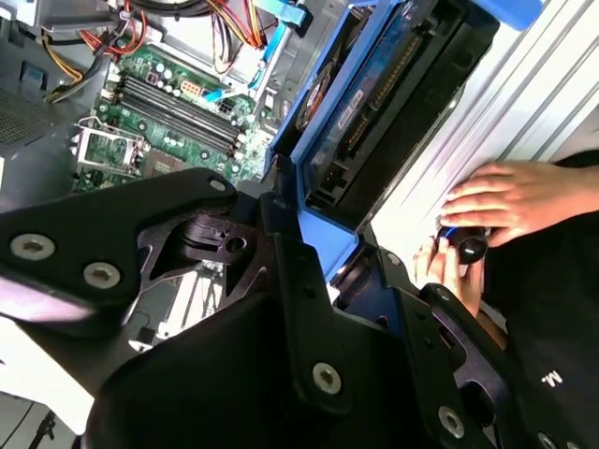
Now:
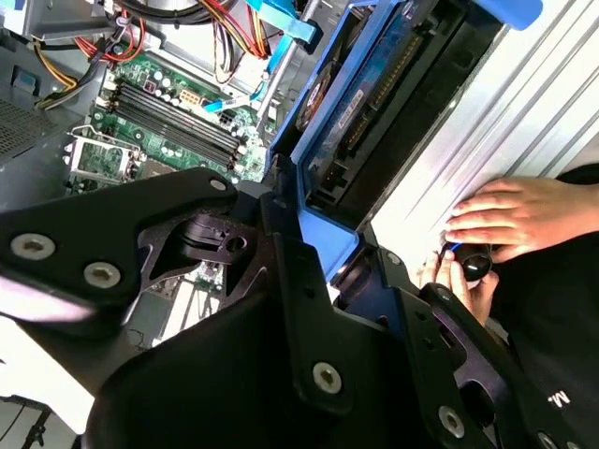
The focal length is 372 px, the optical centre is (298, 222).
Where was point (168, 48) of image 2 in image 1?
[169, 41]
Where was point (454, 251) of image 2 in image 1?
[449, 236]
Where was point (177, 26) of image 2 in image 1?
[177, 19]
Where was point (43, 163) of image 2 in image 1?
[51, 154]
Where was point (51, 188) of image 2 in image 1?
[58, 179]
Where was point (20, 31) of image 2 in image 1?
[31, 22]
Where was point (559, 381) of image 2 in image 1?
[555, 361]
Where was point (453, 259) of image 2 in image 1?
[448, 245]
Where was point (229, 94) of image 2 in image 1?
[228, 85]
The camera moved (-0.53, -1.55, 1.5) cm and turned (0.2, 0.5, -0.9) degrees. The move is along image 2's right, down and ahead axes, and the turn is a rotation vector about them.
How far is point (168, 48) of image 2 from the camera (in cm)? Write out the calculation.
In image 1: (169, 41)
Lens distortion: small
Without the rotation = (169, 41) rotated by (-0.2, -0.5, 0.9) degrees = (168, 40)
Shift in y = 40 - 48 = -8 px, too small to triangulate
Depth by eye: about 37.0 cm
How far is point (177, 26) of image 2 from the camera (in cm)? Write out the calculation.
In image 1: (177, 19)
Lens distortion: small
Without the rotation = (177, 19) rotated by (-0.2, -0.5, 0.9) degrees = (177, 18)
Shift in y = 18 - 26 = -8 px, too small to triangulate
Depth by eye: about 30.8 cm
